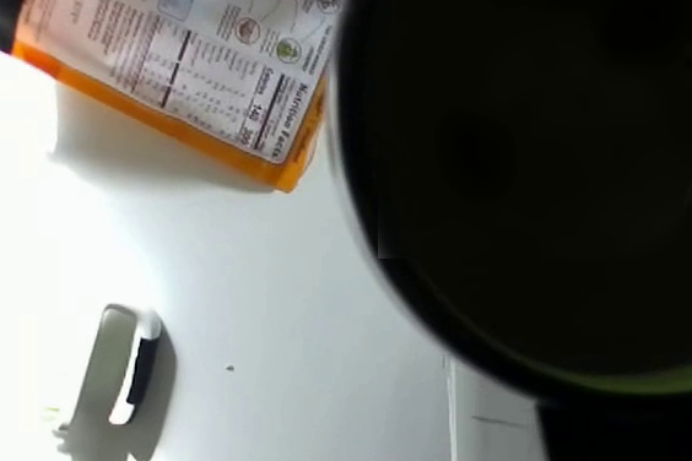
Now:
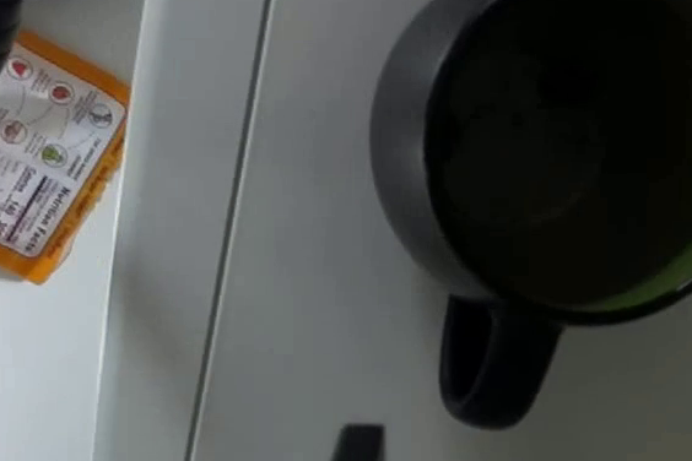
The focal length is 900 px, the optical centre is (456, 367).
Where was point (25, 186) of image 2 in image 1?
[264, 88]
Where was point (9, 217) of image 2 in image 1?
[254, 123]
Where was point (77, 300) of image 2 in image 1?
[324, 204]
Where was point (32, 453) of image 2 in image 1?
[303, 368]
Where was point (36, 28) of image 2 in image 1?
out of view
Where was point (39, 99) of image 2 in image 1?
out of view
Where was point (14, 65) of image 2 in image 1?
out of view
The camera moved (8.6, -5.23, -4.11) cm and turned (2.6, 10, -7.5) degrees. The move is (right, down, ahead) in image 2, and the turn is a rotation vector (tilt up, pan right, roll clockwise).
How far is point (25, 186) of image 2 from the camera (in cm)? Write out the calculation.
Same point in image 1: (264, 88)
Lens distortion: small
Corrected for the turn = (264, 88) rotated by (-2.6, -10, 7.5) degrees = (134, 85)
Disparity in x = 134 - 25 = 109 px
Pixels from centre = 134 - 456 = -322 px
Depth = (focal length * move right - pixels from centre * move ahead) / disparity = (900 * 8.6 - (-322) * (-4.11)) / 109 = (7740 - 1323.42) / 109 = 6416.58 / 109 = 58.9 cm
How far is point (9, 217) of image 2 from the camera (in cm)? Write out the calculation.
Same point in image 1: (254, 123)
Lens distortion: small
Corrected for the turn = (254, 123) rotated by (-2.6, -10, 7.5) degrees = (118, 119)
Disparity in x = 118 - 9 = 109 px
Pixels from centre = 118 - 456 = -338 px
Depth = (focal length * move right - pixels from centre * move ahead) / disparity = (900 * 8.6 - (-338) * (-4.11)) / 109 = (7740 - 1389.18) / 109 = 6350.82 / 109 = 58.3 cm
